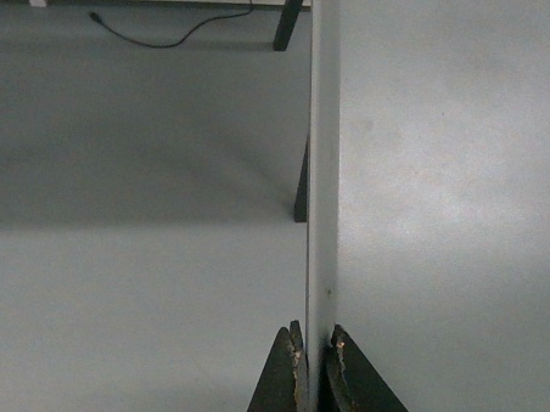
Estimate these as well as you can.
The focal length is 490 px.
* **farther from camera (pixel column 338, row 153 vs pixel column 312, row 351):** Pixel column 338, row 153.
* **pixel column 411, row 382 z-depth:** 10.1cm.
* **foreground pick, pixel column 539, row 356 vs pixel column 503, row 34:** Pixel column 539, row 356.
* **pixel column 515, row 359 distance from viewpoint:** 10.9cm.
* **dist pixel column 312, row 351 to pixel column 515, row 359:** 5.2cm.
